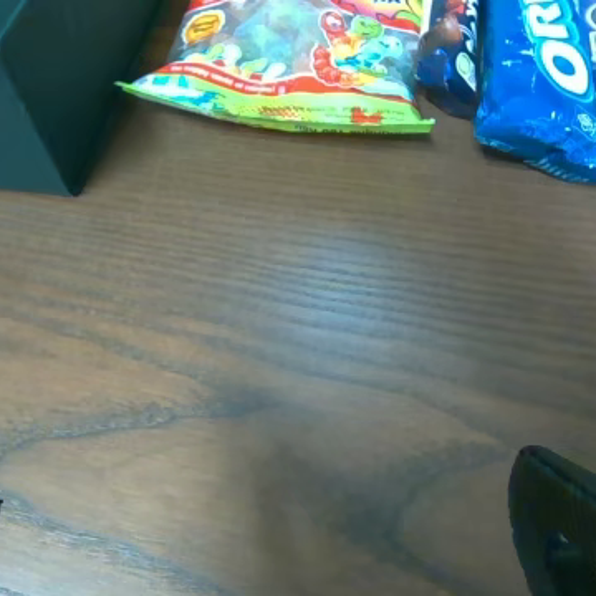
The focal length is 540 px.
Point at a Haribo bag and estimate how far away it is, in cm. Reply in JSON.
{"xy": [287, 65], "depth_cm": 25.9}
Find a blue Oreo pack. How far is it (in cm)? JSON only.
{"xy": [537, 121], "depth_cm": 21.8}
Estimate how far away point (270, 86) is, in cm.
25.1
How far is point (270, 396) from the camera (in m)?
0.196
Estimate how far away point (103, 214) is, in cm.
24.5
